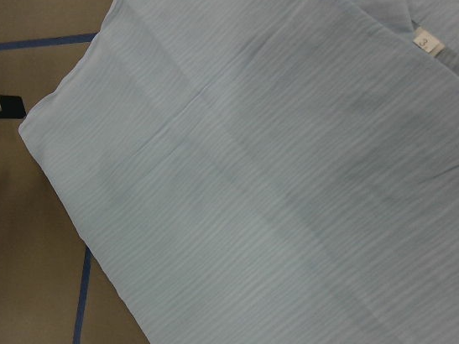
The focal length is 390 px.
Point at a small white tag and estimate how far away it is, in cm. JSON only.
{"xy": [424, 39], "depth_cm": 29.6}
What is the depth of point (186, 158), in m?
0.378
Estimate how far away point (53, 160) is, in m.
0.446
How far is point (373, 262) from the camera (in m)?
0.300
